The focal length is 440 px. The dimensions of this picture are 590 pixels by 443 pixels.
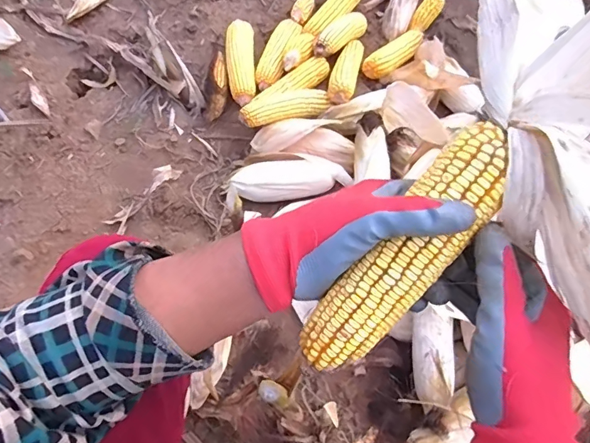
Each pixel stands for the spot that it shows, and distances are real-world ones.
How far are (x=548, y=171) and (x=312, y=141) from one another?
1.968ft

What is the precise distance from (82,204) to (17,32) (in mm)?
523

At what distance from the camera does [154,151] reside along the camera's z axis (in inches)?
36.43

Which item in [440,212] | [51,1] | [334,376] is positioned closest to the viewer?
[440,212]

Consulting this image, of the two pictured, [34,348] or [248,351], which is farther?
[248,351]

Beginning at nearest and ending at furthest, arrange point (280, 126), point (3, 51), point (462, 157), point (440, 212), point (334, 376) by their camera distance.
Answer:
point (440, 212), point (462, 157), point (334, 376), point (280, 126), point (3, 51)

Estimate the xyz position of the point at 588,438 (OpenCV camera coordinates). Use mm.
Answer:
(397, 293, 605)

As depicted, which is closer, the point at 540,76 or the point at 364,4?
the point at 540,76

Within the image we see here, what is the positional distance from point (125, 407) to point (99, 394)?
42mm

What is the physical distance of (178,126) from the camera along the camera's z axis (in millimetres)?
946

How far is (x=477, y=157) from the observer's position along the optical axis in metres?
0.277

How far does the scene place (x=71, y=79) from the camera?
40.88 inches

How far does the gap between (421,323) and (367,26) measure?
710 millimetres

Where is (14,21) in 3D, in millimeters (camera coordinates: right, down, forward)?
(-685, -488, 1081)

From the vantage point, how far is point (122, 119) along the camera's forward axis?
3.184ft

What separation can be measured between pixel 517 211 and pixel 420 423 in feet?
1.569

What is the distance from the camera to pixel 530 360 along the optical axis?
26.1 cm

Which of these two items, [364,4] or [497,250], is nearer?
[497,250]

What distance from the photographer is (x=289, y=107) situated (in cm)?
86.6

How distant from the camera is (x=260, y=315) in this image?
0.311 meters

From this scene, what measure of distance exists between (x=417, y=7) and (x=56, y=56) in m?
0.863

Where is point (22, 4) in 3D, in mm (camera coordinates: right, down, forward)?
(-685, -545, 1115)

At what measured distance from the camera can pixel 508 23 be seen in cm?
29.9
